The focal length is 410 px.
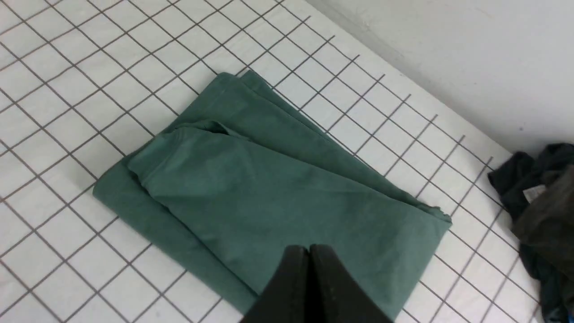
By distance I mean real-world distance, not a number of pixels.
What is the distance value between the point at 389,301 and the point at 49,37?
0.529 meters

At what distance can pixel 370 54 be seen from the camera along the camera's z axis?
1.961 ft

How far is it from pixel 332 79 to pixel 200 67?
180mm

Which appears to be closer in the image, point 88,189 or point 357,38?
point 88,189

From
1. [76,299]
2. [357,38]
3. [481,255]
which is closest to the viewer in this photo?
[76,299]

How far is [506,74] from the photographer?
519mm

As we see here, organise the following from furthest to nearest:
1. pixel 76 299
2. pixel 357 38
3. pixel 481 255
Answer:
pixel 357 38, pixel 481 255, pixel 76 299

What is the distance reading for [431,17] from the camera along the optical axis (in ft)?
1.757

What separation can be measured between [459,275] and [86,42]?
1.808ft

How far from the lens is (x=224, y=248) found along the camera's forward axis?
41.3cm

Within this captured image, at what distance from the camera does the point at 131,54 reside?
536mm

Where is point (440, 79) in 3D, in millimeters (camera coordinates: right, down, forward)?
(208, -129, 588)

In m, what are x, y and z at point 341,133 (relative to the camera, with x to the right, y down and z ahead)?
(0.059, -0.047, 0.530)

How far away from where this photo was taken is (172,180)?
0.430 meters

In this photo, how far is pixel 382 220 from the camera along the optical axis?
43.7 centimetres

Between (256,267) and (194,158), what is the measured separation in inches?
5.21

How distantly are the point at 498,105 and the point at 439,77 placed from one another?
89 mm

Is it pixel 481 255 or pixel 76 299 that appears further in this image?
pixel 481 255

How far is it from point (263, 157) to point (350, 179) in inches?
3.95

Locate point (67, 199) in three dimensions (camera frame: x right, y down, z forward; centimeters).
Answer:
(-24.7, 3.3, 44.4)

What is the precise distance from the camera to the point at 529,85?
0.510m

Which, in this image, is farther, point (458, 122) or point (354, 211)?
point (458, 122)

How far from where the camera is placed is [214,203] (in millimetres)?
424
